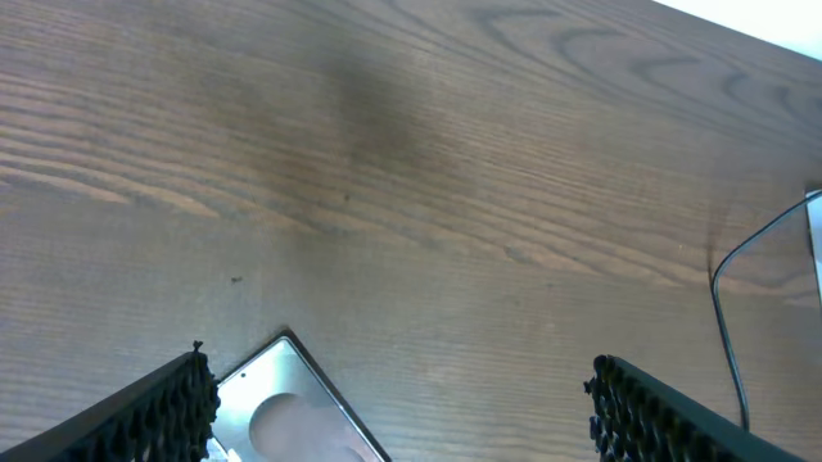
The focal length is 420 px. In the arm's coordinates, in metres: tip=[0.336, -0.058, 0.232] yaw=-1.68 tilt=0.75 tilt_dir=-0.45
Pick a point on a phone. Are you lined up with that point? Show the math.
Phone: pixel (287, 417)
Going straight down, the gripper lands at: (318, 347)
Offset right in the picture: about -0.020 m
Offset up in the picture: about -0.049 m
Picture right, in the arm's axes = (cos(yaw), sin(yaw)) = (cos(-1.68), sin(-1.68)) = (-0.109, -0.994)
Picture up, in the arm's axes = (-sin(yaw), cos(yaw)) = (0.994, -0.109)
Move = offset right * picture right + offset up * picture up = -0.020 * (-0.109, -0.994) + (-0.049) * (0.994, -0.109) = (-0.047, 0.025) m
Target = tip + move = (0.336, -0.058) + (-0.047, 0.025) = (0.289, -0.033) m
Distance to move = sqrt((-0.047)^2 + 0.025^2) = 0.053 m
Lined up (within 0.02 m)? 0.053 >= 0.02, so no
